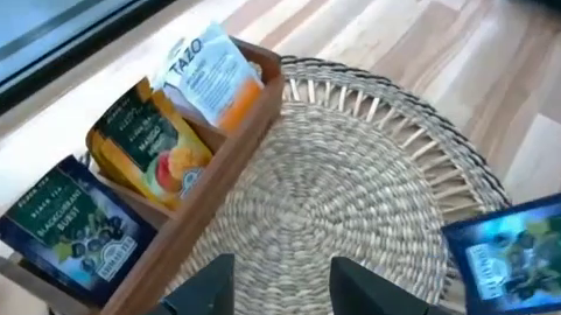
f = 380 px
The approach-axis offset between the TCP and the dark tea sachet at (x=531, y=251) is 9.5cm.
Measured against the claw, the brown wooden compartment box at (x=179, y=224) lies left.
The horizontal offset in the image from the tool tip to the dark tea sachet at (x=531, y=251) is 14.5cm right.
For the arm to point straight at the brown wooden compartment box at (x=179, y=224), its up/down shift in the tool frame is 3.5cm down.
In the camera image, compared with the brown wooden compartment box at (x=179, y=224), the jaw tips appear lower.
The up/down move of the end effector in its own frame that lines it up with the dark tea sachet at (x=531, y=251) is 3.8cm down.
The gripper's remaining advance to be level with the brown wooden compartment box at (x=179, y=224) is 12.7cm.
